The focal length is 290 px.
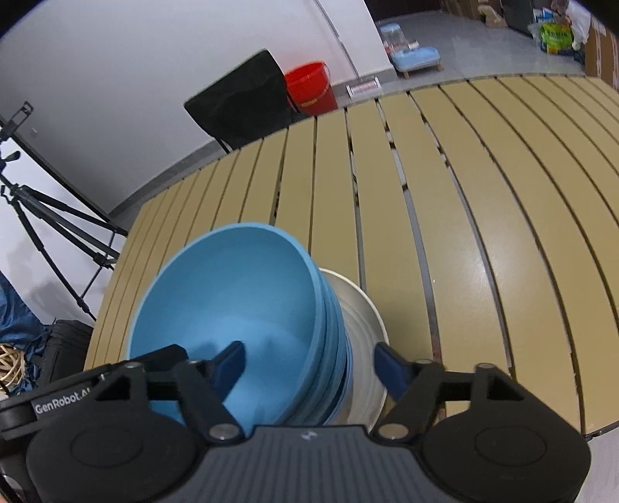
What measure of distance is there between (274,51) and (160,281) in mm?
1669

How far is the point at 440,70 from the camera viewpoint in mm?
1250

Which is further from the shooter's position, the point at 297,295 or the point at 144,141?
the point at 144,141

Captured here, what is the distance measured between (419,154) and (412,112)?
111mm

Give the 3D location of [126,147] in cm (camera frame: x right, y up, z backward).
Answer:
(-146.6, 104.4, -174.9)

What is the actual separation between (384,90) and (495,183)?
1474 millimetres

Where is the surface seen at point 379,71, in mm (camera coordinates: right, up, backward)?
(391, 1206, -1321)

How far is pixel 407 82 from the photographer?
51.00 inches

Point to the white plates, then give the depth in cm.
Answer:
(364, 317), 22.3 cm

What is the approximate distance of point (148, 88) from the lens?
4.466 ft

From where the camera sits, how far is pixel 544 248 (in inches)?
7.61

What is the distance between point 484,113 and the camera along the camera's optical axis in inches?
11.83

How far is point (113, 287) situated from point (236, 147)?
67.5 centimetres

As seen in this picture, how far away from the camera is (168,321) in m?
0.197

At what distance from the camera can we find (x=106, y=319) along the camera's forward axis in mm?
471

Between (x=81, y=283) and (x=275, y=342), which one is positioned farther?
(x=81, y=283)

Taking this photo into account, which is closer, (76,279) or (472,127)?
(472,127)

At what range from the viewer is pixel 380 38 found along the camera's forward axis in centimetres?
114.7
